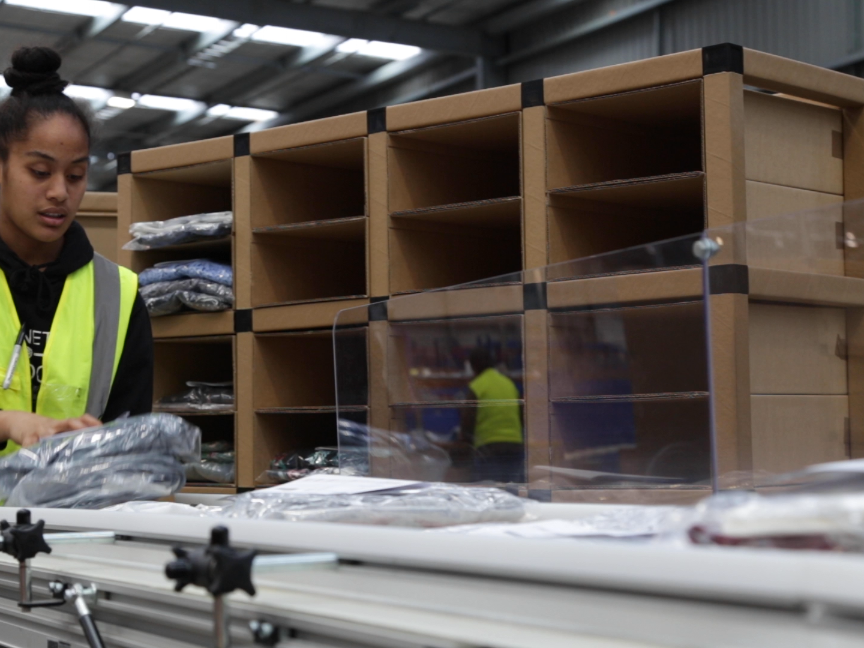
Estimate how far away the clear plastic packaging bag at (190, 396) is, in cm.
337.9
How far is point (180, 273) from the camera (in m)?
3.27
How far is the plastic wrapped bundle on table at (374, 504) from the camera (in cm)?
112.2
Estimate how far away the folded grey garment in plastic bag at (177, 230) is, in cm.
334.0
